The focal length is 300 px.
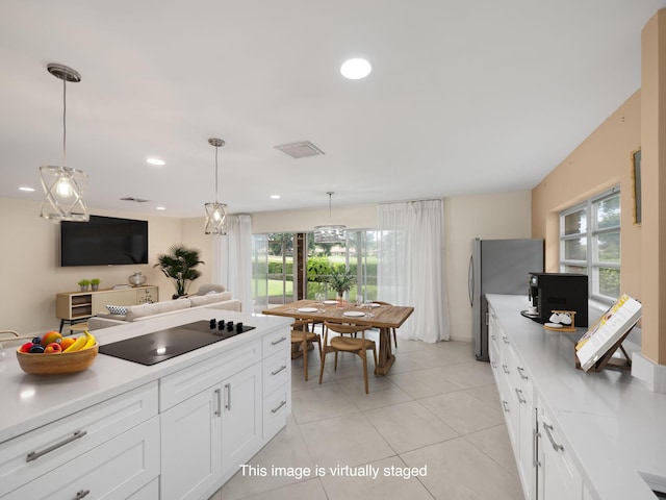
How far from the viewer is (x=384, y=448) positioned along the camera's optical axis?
227cm

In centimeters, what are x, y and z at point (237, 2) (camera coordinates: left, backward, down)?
(36, -114, -93)

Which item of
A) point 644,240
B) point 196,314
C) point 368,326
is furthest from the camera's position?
point 368,326

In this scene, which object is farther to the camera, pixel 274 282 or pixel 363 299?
pixel 274 282

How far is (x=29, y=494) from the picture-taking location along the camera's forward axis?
102cm

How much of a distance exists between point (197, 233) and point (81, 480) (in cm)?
710

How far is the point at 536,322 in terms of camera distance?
2441mm

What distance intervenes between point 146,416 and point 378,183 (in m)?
3.48

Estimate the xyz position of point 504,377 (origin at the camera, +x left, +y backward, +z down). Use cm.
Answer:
(-141, -252, 105)

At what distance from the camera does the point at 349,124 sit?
2221 mm

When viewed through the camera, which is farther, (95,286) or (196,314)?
(95,286)

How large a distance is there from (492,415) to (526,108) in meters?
2.49

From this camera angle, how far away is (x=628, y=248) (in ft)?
6.24

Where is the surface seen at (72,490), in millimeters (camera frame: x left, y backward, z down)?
(967, -1130, 890)

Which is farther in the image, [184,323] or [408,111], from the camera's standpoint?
[184,323]

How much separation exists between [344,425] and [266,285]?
4.78m

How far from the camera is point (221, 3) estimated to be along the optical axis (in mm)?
1144

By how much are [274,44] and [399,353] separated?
412cm

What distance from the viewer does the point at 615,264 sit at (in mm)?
2336

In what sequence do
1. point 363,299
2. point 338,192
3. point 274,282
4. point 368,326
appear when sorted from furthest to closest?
point 274,282 → point 363,299 → point 338,192 → point 368,326

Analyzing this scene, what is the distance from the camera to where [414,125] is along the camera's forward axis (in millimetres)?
2244

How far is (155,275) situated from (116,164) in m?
4.95

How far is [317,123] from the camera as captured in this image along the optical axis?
220 centimetres
